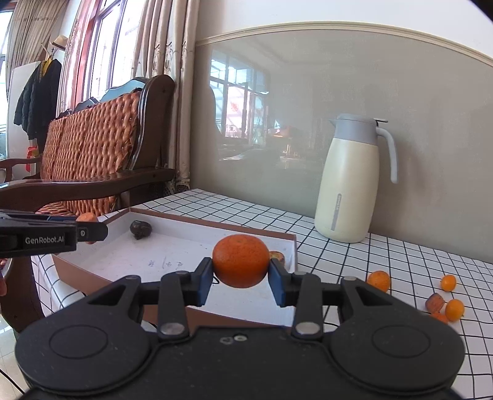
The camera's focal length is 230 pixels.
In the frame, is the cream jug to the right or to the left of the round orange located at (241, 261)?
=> Right.
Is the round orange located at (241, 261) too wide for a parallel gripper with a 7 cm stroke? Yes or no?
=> No.
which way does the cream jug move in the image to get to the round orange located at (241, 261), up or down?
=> Down.
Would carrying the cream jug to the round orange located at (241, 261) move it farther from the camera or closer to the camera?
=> Closer.
